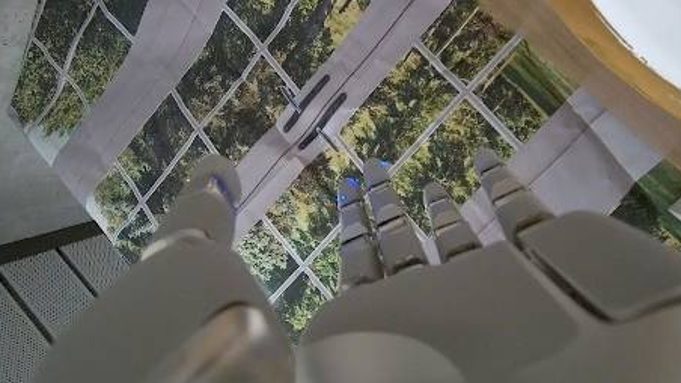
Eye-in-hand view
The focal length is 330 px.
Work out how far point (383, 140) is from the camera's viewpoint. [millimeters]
Its depth is about 565 millimeters.
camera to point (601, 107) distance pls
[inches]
18.3 inches from the camera.
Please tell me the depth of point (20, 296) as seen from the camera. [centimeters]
130.8 centimeters, roughly.
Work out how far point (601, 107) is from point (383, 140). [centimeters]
My estimate is 33.1 centimeters.
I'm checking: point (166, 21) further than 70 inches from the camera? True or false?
false
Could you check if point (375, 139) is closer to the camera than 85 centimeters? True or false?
true
